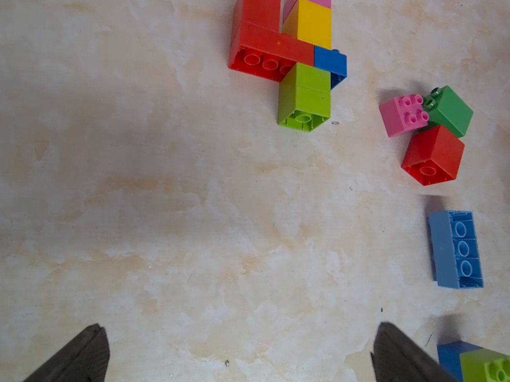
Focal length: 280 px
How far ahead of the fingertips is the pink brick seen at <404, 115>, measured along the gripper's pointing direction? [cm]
20.0 cm.
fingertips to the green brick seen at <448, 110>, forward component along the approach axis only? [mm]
204 mm.
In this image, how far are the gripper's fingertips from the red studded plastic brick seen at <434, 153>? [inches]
9.7 in.
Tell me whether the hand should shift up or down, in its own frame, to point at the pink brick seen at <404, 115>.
Up.
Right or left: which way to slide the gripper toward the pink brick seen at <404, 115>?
Right.
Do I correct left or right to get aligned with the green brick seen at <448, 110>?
Right.
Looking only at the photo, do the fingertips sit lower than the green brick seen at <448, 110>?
Yes.
